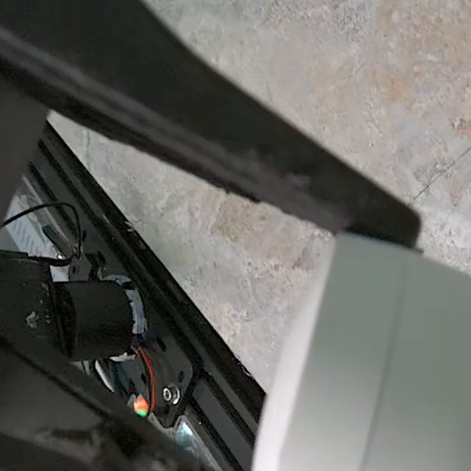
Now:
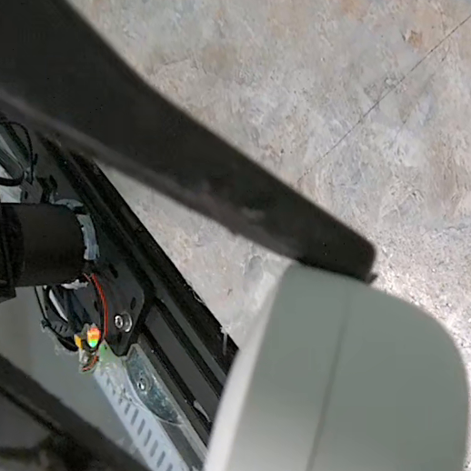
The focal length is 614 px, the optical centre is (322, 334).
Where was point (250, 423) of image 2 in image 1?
moved
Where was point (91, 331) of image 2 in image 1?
[138, 402]
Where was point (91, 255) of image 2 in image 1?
[139, 329]
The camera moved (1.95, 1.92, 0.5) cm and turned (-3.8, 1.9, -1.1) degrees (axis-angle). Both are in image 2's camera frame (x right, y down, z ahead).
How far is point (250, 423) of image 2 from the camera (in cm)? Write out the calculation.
Same point in image 1: it moved, so can't triangulate
Depth ≈ 6.2 cm
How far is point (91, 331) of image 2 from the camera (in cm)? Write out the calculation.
Same point in image 1: (138, 402)
Lens distortion: small, but non-square pixels can throw off triangulation
Depth ≈ 52.5 cm
